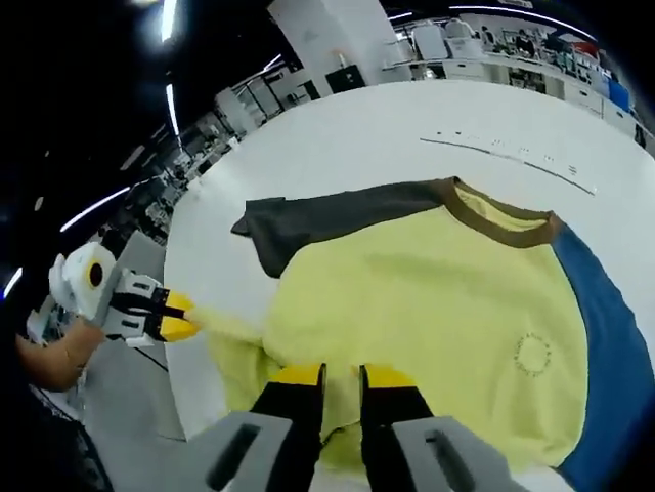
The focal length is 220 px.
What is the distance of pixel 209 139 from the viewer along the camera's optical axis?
4263 millimetres

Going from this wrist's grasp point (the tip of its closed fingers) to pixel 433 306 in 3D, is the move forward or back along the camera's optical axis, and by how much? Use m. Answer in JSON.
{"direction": "forward", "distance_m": 0.020}

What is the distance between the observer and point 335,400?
0.135m

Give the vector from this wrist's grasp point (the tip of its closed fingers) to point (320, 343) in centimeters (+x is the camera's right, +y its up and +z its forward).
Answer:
(-2.5, -0.9, 3.6)

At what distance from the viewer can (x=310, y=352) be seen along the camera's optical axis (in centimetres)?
16.0

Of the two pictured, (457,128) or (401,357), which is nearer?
(401,357)

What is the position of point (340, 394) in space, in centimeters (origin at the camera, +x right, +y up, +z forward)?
(0.2, -9.5, 13.7)

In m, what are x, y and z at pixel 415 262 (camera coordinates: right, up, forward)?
(0.066, 0.000, 0.175)

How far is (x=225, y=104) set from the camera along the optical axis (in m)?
3.926

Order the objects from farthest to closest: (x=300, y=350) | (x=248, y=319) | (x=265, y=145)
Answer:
(x=265, y=145) > (x=248, y=319) > (x=300, y=350)

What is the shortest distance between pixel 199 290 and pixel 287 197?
224mm

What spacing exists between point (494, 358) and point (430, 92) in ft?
2.303

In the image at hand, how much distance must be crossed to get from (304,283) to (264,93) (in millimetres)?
6218

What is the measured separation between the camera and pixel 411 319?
14.9 centimetres

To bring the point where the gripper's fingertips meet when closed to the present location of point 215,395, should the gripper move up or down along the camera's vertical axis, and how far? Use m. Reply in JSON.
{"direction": "down", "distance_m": 0.093}

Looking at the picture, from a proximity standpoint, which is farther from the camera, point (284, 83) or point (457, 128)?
point (284, 83)

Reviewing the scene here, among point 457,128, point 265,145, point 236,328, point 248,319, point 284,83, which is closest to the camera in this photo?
point 236,328

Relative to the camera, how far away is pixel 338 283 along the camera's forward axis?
0.636 ft

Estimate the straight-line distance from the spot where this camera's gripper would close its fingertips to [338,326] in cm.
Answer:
4.3

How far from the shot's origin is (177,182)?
4179mm

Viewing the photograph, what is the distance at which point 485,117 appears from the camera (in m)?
0.276

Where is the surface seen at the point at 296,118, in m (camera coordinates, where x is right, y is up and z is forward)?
(-0.205, 0.720, 0.886)

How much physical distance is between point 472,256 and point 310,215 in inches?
7.92

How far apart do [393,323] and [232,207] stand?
0.455 m

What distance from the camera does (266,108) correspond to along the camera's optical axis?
4.450m

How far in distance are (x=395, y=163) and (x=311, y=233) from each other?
6.33 inches

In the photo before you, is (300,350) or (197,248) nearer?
(300,350)
